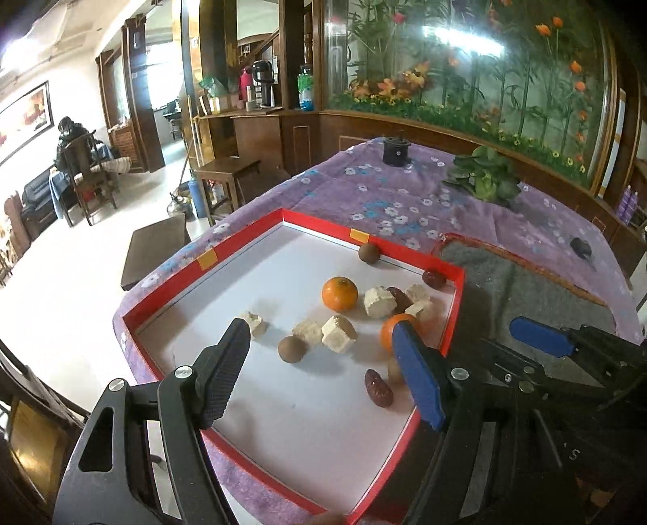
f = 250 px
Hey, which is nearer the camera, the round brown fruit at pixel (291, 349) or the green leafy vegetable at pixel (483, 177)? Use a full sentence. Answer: In the comparison between the round brown fruit at pixel (291, 349) and the green leafy vegetable at pixel (483, 177), the closer to the camera is the round brown fruit.
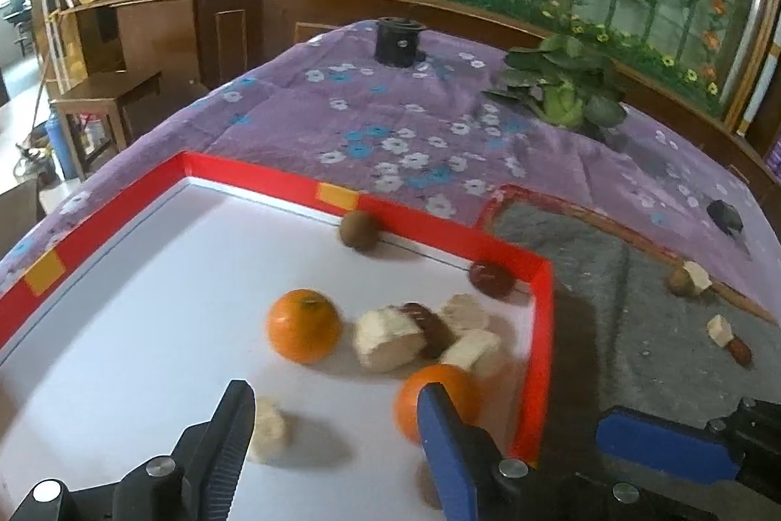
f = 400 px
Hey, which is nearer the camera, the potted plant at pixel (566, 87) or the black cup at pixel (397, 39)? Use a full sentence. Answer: In the comparison between the potted plant at pixel (566, 87) and the black cup at pixel (397, 39), the closer to the camera is the potted plant.
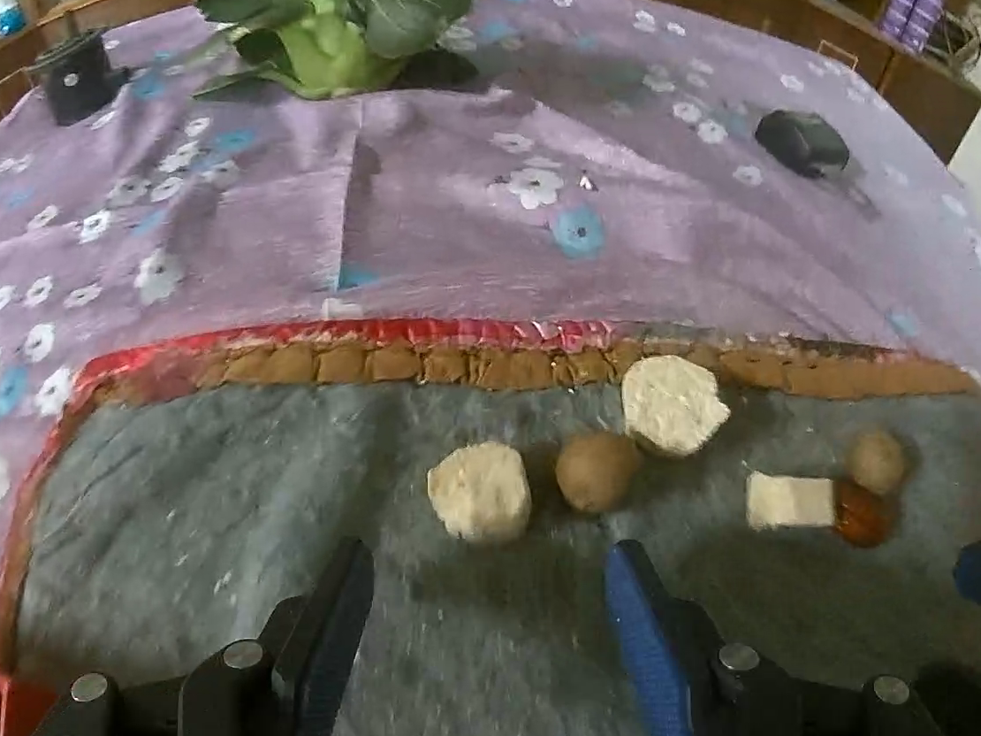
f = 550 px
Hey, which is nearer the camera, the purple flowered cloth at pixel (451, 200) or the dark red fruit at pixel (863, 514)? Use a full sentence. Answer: In the comparison between the purple flowered cloth at pixel (451, 200) and the dark red fruit at pixel (863, 514), the closer to the camera is the dark red fruit.
